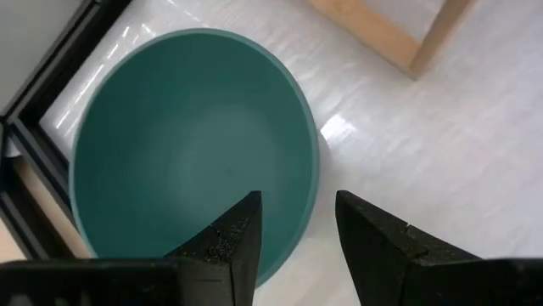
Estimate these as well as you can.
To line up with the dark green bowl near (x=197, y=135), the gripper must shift left.
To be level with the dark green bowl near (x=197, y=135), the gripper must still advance 4 inches.
